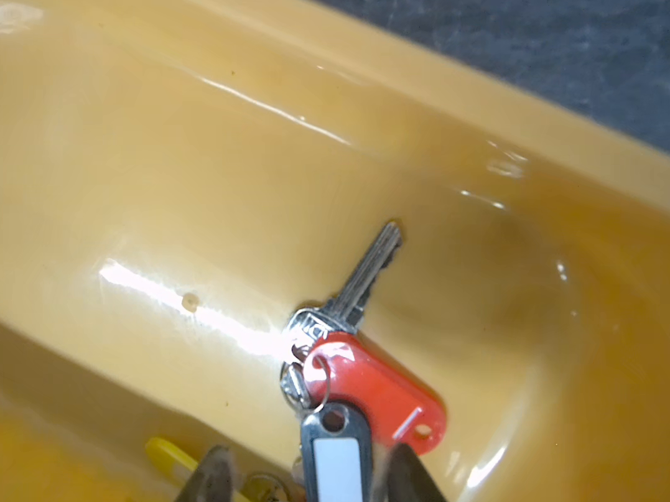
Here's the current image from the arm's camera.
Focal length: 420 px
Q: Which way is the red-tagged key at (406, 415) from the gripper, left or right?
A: The red-tagged key at (406, 415) lies to the gripper's right.
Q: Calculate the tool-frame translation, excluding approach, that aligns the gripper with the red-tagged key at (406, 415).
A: The in-plane displacement from the gripper axis to the red-tagged key at (406, 415) amounts to 29 millimeters right and 21 millimeters down.
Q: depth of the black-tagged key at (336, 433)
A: In this image, the depth of the black-tagged key at (336, 433) is roughly 131 millimeters.
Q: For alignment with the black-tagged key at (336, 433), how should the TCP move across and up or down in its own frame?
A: The sideways and vertical offset from the gripper's axis to the black-tagged key at (336, 433) is 7 millimeters right and 27 millimeters down.
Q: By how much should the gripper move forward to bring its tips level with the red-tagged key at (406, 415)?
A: The along-axis distance from the fingertips to the red-tagged key at (406, 415) works out to 28 millimeters.
